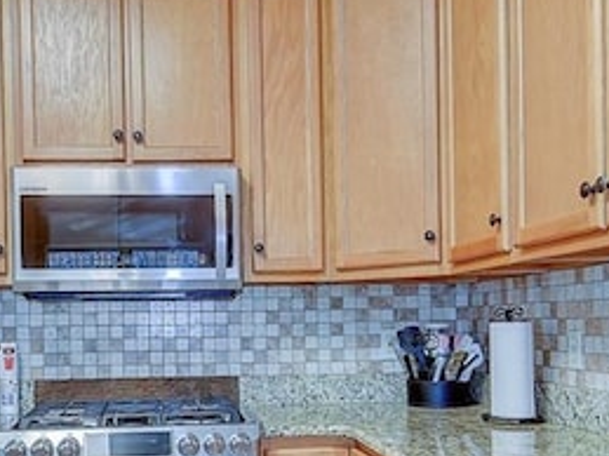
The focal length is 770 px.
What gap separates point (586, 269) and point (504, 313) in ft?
1.56

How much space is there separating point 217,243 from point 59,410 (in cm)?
75

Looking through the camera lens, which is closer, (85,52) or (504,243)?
(504,243)

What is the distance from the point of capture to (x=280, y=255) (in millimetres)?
2495

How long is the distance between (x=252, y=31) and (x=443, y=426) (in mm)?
1351

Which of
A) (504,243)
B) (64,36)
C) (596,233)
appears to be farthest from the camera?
(64,36)

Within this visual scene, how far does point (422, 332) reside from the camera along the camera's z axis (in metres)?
2.75

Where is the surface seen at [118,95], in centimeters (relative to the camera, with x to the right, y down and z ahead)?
(-59, -41, 245)

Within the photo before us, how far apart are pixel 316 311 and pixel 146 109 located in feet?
3.05

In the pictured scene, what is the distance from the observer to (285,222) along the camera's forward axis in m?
2.51

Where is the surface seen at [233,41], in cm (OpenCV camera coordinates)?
(-23, -58, 253)

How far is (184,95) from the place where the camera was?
8.16 ft

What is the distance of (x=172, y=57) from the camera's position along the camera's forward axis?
249 cm

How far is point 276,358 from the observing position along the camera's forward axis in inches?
108

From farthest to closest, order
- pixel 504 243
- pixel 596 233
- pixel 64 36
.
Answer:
pixel 64 36 > pixel 504 243 > pixel 596 233

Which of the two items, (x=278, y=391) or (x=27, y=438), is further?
(x=278, y=391)

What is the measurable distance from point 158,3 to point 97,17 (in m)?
0.20

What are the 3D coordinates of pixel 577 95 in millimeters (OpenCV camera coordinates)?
(522, -250, 1601)

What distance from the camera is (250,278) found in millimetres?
2467

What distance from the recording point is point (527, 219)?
5.94ft

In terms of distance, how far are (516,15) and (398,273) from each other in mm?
816

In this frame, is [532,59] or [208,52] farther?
[208,52]

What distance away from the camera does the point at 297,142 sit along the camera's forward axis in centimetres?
253
